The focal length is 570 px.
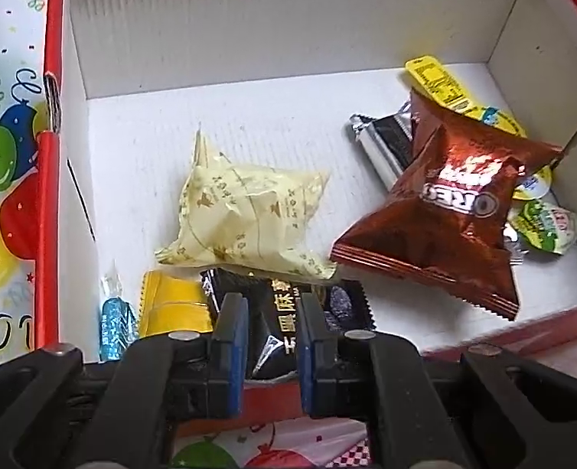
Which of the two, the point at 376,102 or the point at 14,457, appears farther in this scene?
the point at 376,102

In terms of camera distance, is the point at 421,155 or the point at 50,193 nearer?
the point at 50,193

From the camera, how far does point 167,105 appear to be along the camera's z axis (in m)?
0.331

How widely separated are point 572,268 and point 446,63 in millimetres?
164

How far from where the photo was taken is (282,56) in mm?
335

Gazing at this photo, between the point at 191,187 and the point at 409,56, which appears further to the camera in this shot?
the point at 409,56

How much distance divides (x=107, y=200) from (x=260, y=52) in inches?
4.93

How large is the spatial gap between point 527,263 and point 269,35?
198 mm

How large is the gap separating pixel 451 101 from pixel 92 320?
247 mm

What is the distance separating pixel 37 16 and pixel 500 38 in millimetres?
324

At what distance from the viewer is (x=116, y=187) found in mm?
300

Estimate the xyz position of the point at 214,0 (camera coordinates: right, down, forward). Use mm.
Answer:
(-40, -125, 288)

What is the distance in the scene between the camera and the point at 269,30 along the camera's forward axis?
0.316m

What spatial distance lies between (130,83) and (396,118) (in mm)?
158

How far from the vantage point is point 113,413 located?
7.6cm

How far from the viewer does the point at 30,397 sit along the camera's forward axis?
0.257 feet

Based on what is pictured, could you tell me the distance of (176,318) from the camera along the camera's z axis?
24.7cm

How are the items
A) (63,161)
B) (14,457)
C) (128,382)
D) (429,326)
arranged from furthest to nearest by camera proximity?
(429,326), (63,161), (128,382), (14,457)

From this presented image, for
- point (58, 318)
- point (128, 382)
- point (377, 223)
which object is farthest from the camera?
point (377, 223)

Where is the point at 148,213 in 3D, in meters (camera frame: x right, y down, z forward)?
(-0.073, -0.010, 0.296)

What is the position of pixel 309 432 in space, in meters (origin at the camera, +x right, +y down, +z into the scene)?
(0.010, 0.090, 0.249)

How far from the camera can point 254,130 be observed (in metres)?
0.329

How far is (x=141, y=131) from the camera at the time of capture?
0.320 metres
